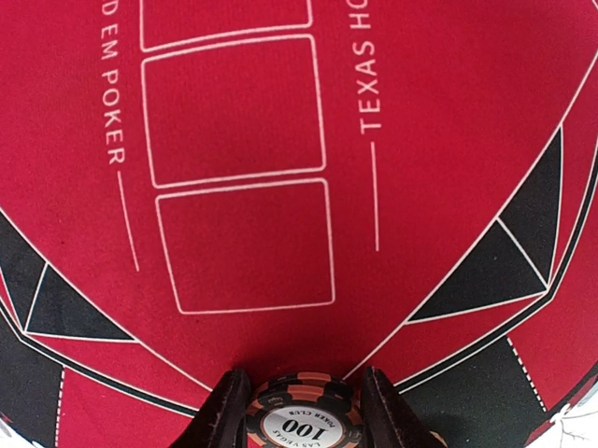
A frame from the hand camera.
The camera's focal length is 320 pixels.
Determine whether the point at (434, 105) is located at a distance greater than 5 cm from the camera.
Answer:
Yes
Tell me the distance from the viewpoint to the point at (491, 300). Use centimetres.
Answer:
Approximately 9.0 cm
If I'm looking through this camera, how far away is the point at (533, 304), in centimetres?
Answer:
Approximately 9.2 cm
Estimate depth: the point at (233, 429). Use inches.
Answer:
Approximately 2.7 in
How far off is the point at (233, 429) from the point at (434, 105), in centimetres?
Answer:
Approximately 9.9 cm
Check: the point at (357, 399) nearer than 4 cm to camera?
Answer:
No
